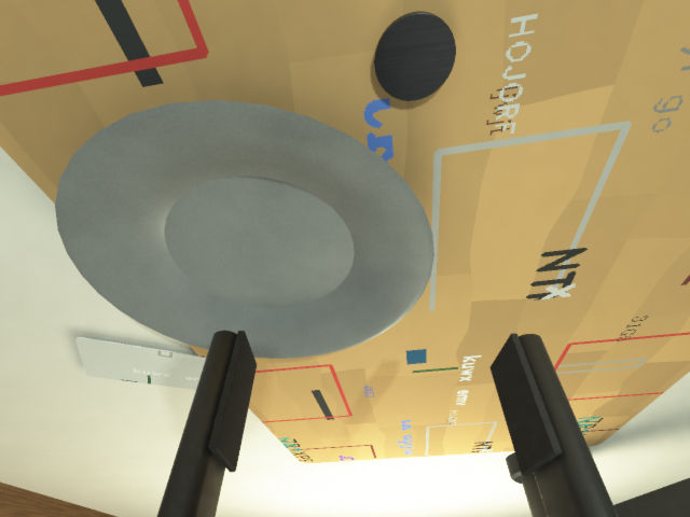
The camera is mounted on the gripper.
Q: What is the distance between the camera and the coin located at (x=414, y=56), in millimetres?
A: 101 millimetres
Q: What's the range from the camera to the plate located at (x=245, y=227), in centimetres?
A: 14.5 centimetres
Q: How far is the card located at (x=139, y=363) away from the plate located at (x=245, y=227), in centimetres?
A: 15.4 centimetres
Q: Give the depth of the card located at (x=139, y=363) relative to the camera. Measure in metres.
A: 0.234 metres
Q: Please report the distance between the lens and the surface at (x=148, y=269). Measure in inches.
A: 6.1 inches
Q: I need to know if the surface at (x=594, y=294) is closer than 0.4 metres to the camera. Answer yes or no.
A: yes
